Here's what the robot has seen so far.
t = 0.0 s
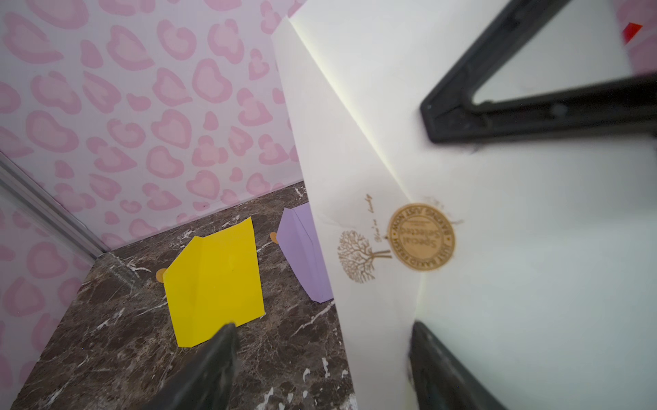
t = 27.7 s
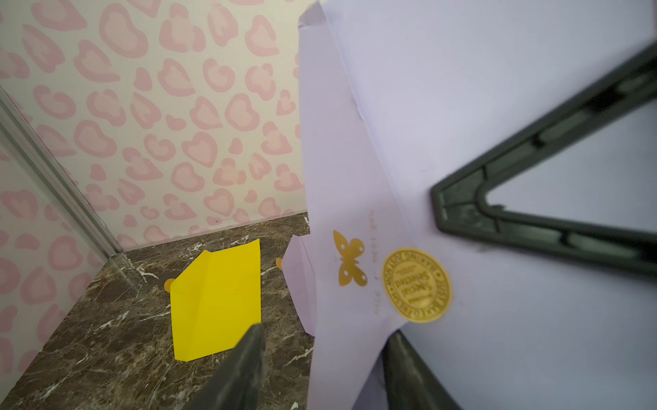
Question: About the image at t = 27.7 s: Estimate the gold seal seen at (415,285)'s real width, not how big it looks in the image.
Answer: approximately 0.021 meters

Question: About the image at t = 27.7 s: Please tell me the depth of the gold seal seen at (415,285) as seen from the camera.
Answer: approximately 0.080 meters

